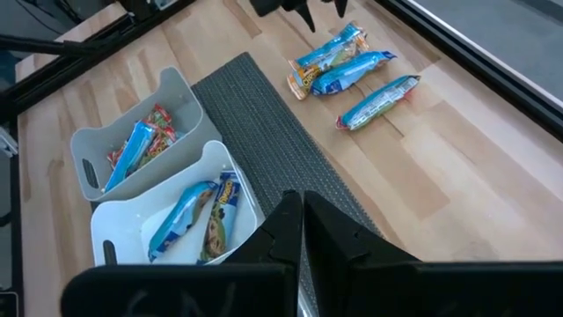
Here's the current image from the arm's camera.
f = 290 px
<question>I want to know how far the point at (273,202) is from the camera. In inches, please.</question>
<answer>15.3 in.</answer>
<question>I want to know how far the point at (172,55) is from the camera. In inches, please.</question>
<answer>22.5 in.</answer>
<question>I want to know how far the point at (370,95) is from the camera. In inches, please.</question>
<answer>15.5 in.</answer>
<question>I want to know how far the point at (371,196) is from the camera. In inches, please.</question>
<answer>14.1 in.</answer>
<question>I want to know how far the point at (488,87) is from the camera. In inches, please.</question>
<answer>14.7 in.</answer>
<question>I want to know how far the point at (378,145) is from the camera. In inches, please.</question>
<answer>15.0 in.</answer>
